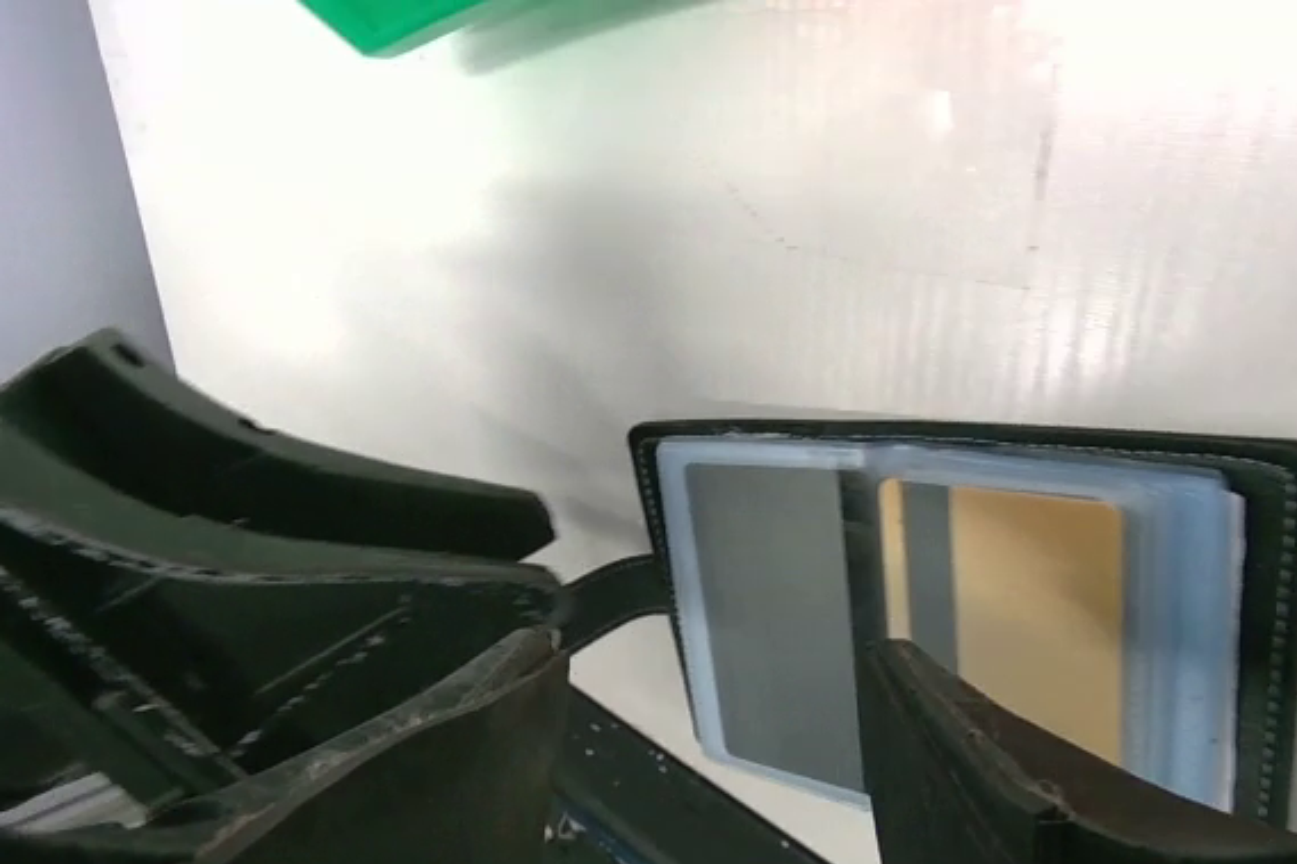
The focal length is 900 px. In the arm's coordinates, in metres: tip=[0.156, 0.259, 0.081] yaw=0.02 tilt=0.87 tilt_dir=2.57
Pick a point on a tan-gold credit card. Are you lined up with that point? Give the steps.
Tan-gold credit card: pixel (1006, 580)
Going straight down, the gripper lands at: (919, 543)
Offset right in the image ≈ 0.021 m
Offset up in the image ≈ 0.000 m
Image right, in the arm's axes = (cos(yaw), sin(yaw)) = (cos(0.02), sin(0.02)) = (1.000, 0.020)
Image up, in the arm's axes = (-sin(yaw), cos(yaw)) = (-0.020, 1.000)
Move = offset right × image right + offset up × image up = 0.021 × (1.000, 0.020) + 0.000 × (-0.020, 1.000) = (0.021, 0.000) m
Goal = tip + move = (0.156, 0.259) + (0.021, 0.000) = (0.177, 0.259) m
Distance to move = √(0.021² + 0.000²) = 0.021 m
Lined up (within 0.02 m)? 0.021 ≥ 0.02, so no
